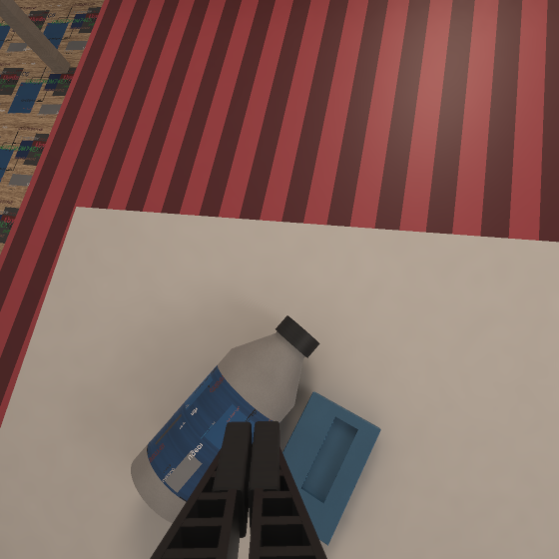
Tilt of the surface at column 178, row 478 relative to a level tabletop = 16°
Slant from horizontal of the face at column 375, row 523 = 0°
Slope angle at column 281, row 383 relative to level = 51°
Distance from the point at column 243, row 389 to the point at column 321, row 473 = 0.08m
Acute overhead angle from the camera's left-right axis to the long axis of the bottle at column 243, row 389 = 48°
